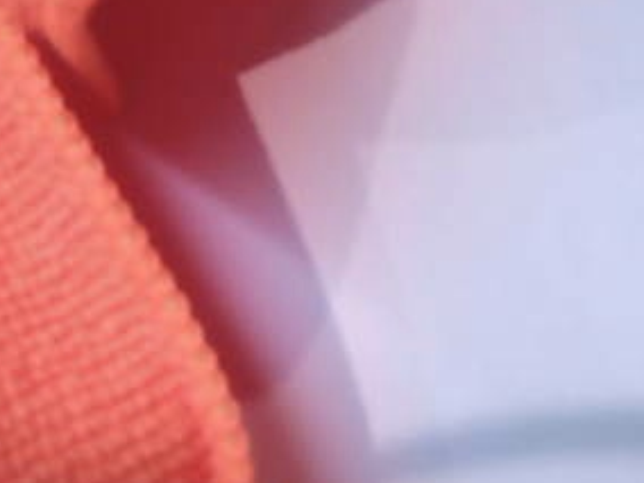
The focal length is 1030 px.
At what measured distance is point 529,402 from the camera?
0.09 meters

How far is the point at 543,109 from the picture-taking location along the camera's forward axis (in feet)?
0.30

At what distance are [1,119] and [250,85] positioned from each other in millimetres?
27

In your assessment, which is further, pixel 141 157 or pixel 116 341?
pixel 141 157

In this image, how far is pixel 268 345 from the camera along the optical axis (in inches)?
4.30

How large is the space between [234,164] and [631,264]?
0.145ft

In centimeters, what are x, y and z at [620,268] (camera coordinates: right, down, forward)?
(2.4, 0.2, 8.6)

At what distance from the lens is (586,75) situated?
8.8 cm

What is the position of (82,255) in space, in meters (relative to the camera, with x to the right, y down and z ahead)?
(-0.023, 0.001, 0.097)

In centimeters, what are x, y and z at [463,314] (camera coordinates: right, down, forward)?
(1.3, 0.7, 9.6)

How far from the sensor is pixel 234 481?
0.10 m

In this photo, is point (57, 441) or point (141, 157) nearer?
point (57, 441)

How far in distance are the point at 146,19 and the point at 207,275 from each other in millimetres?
29

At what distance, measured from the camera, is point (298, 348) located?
0.352ft

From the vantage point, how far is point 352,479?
103 mm

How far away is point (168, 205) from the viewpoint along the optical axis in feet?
0.38

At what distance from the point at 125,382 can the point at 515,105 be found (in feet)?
0.14

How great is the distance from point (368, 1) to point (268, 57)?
13 mm

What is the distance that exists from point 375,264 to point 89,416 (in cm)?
3.1

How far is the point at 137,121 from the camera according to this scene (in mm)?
115
